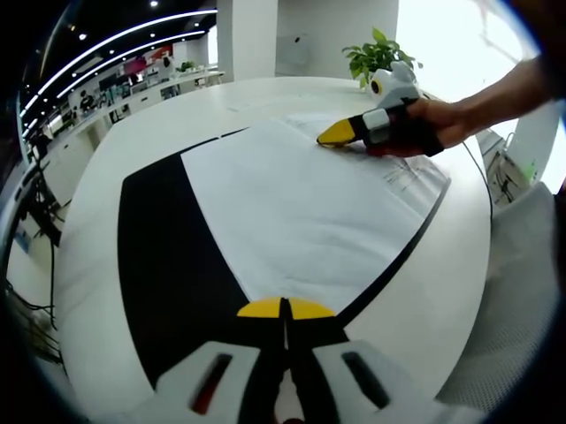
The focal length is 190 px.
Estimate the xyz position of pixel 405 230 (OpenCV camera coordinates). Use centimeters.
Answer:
(12.1, 1.9, 15.9)

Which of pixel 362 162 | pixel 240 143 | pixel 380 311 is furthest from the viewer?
pixel 240 143

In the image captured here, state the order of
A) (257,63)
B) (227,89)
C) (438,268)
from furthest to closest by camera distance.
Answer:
1. (257,63)
2. (227,89)
3. (438,268)

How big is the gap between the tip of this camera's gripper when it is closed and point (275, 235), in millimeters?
58

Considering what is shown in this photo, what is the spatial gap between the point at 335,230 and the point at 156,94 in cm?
232.4

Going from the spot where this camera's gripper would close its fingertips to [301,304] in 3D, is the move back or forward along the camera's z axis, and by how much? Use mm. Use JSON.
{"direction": "back", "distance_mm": 21}

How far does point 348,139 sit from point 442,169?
0.804 ft

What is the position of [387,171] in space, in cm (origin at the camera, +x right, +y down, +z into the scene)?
(14.0, -5.5, 22.2)

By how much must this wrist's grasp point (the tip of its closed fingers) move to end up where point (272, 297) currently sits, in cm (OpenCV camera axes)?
(-1.2, 0.1, 0.6)

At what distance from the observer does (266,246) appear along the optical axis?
0.15 metres

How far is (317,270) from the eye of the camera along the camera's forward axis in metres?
0.14

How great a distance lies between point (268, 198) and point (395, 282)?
14.4 cm

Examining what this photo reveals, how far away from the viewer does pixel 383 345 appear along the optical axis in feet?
0.31

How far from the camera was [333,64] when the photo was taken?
2057 millimetres

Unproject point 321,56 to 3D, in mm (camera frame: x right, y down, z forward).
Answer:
(566, -2416, 2107)

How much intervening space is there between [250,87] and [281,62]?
3.05 metres

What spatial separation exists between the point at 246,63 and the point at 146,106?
1.53 metres

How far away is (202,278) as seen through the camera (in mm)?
129

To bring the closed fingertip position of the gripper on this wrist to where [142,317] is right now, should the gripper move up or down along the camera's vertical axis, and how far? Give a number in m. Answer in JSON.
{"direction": "down", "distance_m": 0.026}

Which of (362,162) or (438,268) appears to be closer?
(438,268)

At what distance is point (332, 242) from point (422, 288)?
97 millimetres

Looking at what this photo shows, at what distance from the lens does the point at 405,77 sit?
169 mm

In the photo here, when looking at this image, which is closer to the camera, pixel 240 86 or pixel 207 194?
pixel 207 194

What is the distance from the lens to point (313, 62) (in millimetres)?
2266

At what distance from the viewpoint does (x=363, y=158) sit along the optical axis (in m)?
0.24

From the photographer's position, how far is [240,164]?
228 millimetres

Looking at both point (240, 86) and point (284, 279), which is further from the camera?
point (240, 86)
